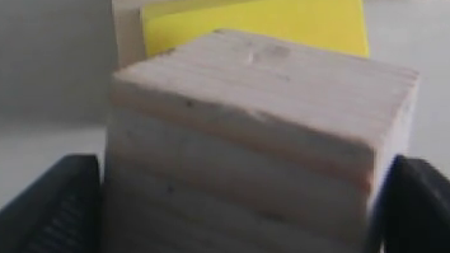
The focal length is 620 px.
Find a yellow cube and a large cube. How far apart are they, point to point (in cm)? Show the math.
Yellow cube: pixel (318, 14), depth ≈ 16.9 cm
Large cube: pixel (253, 144), depth ≈ 9.8 cm
Gap across the image ≈ 2.9 cm
Depth gap = 16.9 - 9.8 = 7.1 cm
Distance = sqrt(gap across the image^2 + depth gap^2) = sqrt(2.9^2 + 7.1^2) = 7.7 cm
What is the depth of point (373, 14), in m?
0.316
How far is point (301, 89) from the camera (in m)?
0.111
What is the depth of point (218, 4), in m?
0.175
